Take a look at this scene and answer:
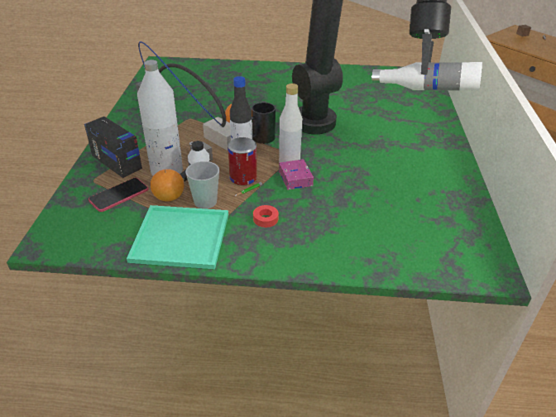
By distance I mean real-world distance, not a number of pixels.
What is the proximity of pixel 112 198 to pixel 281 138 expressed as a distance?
46.9cm

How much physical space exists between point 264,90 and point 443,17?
811 millimetres

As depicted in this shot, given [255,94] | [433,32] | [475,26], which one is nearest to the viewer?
[433,32]

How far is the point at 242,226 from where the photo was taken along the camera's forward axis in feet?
4.027

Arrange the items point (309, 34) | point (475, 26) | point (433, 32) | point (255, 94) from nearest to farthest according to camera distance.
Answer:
point (433, 32) → point (309, 34) → point (475, 26) → point (255, 94)

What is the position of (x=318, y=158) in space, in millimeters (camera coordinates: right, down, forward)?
(117, -144, 1461)

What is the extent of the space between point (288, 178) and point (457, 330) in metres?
0.711

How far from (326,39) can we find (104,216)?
2.468 ft

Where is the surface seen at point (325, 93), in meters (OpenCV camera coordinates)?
(0.141, -0.343, 1.511)

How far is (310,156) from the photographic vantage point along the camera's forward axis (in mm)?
1467

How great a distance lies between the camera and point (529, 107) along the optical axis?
116.7 cm

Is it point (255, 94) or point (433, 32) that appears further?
point (255, 94)

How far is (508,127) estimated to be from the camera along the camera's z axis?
1.244 metres

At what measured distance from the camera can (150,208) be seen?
1.252 meters

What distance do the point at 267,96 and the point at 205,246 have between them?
77.1 centimetres

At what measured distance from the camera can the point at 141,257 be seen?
1.118m

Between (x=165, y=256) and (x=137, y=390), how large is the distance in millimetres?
701

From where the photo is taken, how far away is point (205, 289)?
6.390ft

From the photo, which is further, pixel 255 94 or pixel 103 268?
pixel 255 94

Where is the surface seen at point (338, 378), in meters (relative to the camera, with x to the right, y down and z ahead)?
(0.198, 0.556, 1.662)

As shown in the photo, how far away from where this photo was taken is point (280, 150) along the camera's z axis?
1400mm

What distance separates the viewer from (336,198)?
1.319 m
